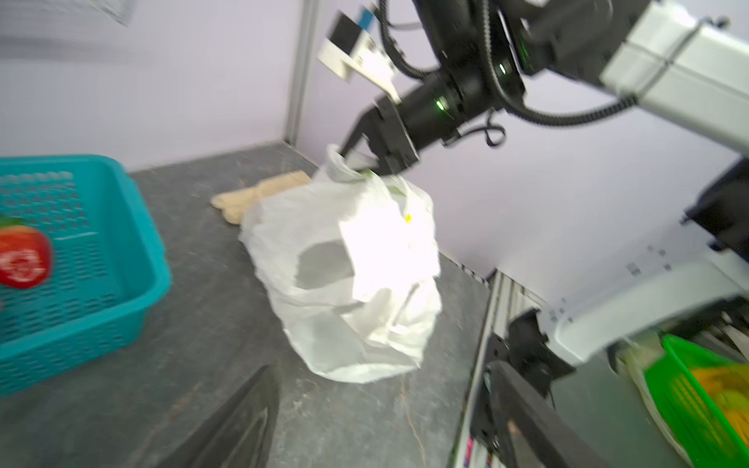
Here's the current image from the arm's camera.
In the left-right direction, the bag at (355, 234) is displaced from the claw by 0.7 inches to the left.
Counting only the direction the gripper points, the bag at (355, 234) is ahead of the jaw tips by 5.6 inches.
